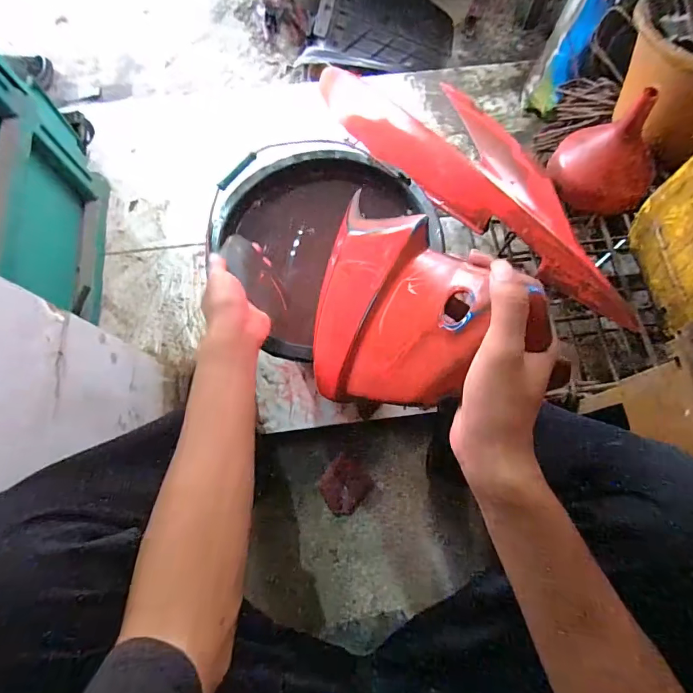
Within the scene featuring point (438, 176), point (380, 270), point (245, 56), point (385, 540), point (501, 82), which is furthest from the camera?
point (245, 56)

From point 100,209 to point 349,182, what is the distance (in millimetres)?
566

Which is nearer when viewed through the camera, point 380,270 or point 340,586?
point 380,270

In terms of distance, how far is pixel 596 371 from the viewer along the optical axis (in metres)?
0.766

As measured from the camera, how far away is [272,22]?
1.109 meters

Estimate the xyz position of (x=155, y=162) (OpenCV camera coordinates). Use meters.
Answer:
(-0.424, -0.410, 0.945)

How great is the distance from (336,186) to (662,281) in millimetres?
460

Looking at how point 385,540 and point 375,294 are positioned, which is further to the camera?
point 385,540

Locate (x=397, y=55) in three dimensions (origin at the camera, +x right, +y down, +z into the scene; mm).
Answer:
(131, -748, 1068)

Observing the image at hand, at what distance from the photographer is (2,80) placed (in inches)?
25.03

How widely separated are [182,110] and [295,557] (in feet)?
3.373

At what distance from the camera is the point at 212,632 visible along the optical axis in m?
0.328

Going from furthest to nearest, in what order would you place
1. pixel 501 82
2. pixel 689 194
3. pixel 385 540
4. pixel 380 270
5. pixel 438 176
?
1. pixel 501 82
2. pixel 385 540
3. pixel 438 176
4. pixel 689 194
5. pixel 380 270

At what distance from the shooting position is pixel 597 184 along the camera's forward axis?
606mm

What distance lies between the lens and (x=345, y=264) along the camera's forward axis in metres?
0.412

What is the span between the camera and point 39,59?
1097 mm

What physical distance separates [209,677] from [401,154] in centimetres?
70.7

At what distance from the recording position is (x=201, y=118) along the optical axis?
3.285 ft

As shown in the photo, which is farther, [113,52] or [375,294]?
[113,52]

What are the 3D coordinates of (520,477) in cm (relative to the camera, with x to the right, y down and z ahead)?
(10.5, 7.9, 25.5)

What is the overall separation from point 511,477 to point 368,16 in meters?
1.171

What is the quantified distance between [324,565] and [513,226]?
0.628 m

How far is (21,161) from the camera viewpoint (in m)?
0.680
